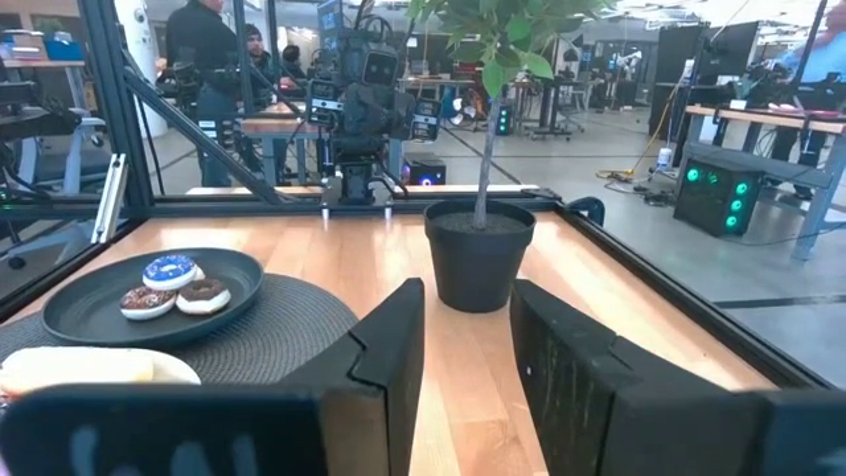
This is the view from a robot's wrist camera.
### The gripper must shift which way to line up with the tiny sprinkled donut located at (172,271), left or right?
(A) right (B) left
(B) left

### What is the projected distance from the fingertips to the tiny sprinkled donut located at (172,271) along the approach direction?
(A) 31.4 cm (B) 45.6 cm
(A) 31.4 cm

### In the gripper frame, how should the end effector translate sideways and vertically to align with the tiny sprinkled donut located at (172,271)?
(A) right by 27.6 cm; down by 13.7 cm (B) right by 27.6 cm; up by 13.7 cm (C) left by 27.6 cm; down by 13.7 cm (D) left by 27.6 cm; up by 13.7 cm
(C) left by 27.6 cm; down by 13.7 cm

